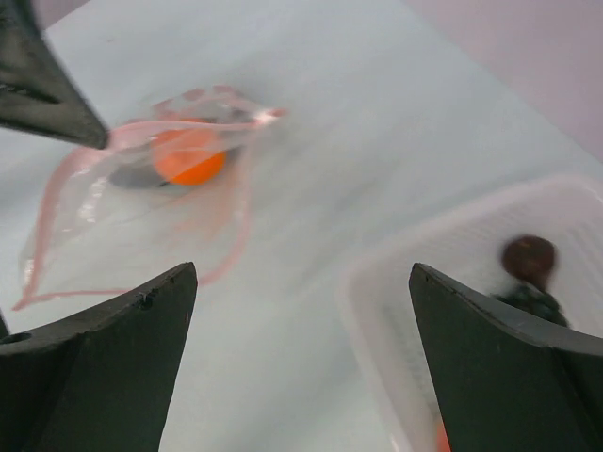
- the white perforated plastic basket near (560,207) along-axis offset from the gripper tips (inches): 6.2
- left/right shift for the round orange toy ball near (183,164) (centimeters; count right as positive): -14.5
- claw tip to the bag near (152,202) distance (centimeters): 40.1
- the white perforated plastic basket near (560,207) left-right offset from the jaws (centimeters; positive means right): 24.8
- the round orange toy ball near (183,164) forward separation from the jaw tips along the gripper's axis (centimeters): 25.5
